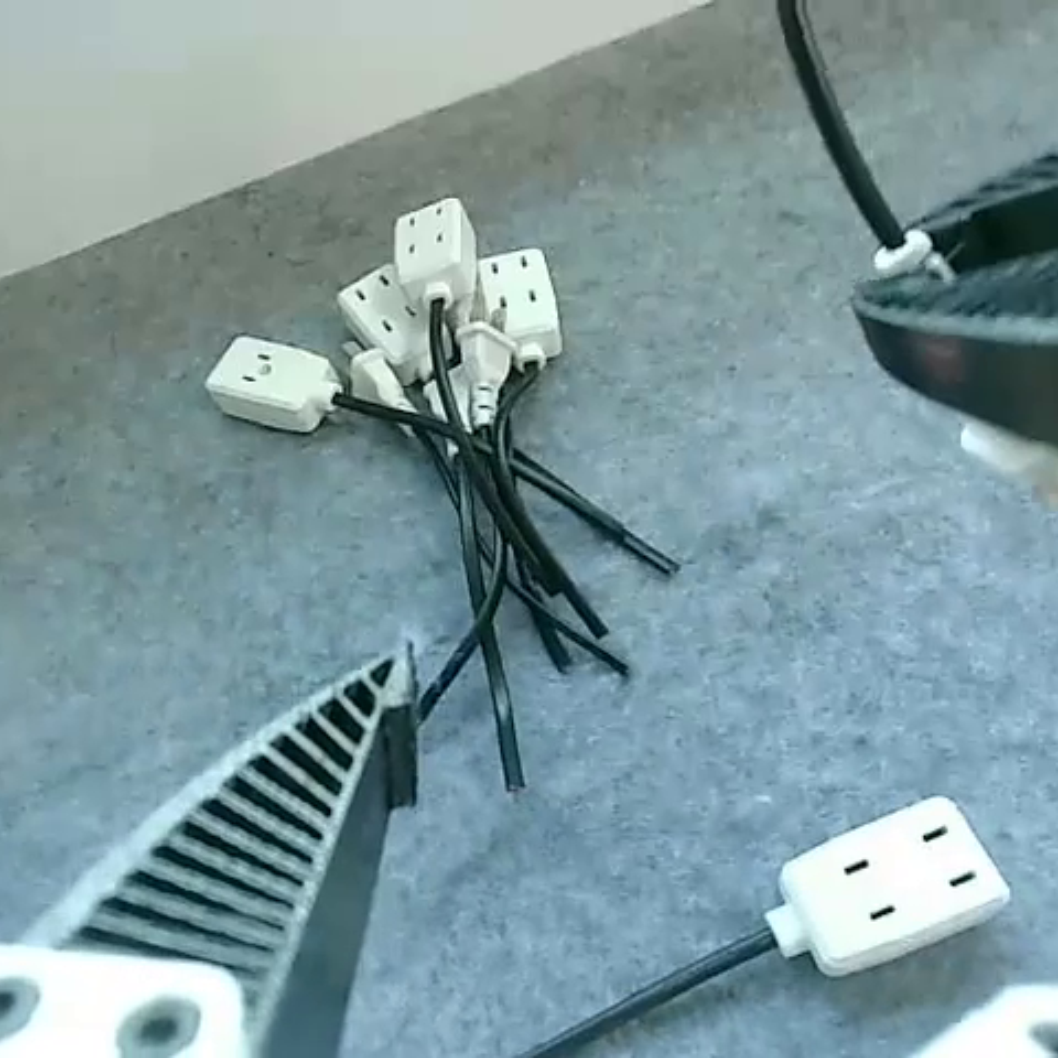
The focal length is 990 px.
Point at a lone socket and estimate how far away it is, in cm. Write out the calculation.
Pixel: (891, 884)
Edge pixels: (776, 936), (983, 848)
Size in the image = sqrt((983 - 776)^2 + (936 - 848)^2) = 225 px
Actual size: about 5.6 cm
Depth = focal length * actual size / size in the image = 990 * 5.6 / 225 = 24.6 cm
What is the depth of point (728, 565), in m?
0.33
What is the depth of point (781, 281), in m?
0.39
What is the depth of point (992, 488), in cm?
32.3
